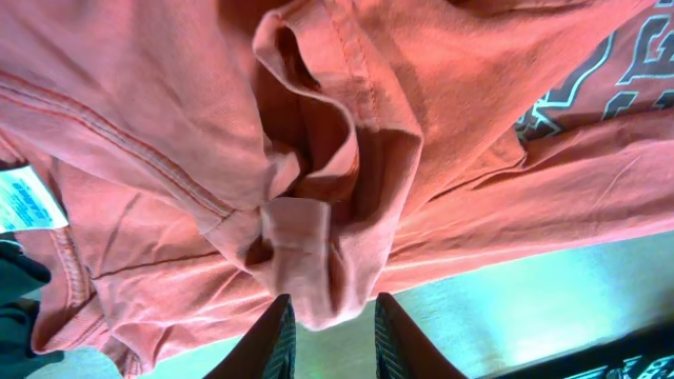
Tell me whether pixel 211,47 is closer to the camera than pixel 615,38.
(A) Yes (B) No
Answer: A
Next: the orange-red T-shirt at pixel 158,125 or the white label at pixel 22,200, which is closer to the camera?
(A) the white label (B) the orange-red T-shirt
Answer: B
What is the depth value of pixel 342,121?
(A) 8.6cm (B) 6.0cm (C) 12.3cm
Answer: C
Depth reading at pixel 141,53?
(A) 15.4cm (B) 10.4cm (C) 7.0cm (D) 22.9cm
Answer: B
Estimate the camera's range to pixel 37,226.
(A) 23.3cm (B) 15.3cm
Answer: B
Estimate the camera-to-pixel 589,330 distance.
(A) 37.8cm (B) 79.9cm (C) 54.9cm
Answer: A
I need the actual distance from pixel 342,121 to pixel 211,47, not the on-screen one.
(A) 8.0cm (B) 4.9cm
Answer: B
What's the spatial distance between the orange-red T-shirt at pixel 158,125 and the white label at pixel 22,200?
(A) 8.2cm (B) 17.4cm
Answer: A
